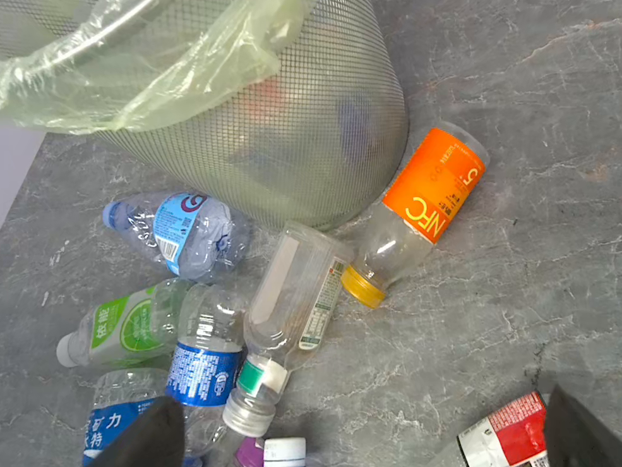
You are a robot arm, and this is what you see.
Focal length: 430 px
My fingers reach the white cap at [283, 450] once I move 5.8 centimetres left, 23.0 centimetres down and 14.0 centimetres forward.
